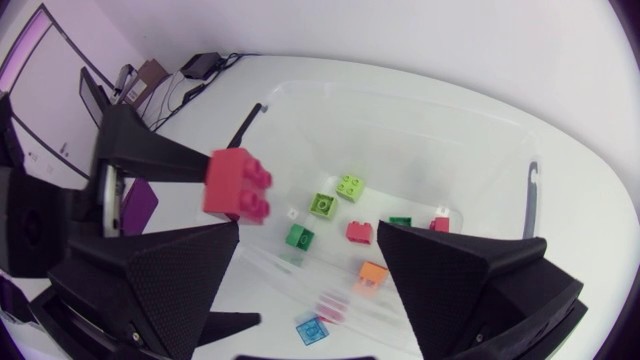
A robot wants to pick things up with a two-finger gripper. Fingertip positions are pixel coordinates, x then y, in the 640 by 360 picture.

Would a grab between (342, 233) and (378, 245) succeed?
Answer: Yes

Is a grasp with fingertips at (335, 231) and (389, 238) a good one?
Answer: Yes

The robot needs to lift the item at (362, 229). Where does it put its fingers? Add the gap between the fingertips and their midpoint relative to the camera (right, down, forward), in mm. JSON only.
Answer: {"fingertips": [[359, 250], [364, 218]], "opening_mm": 47, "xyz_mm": [70, 91, 300]}

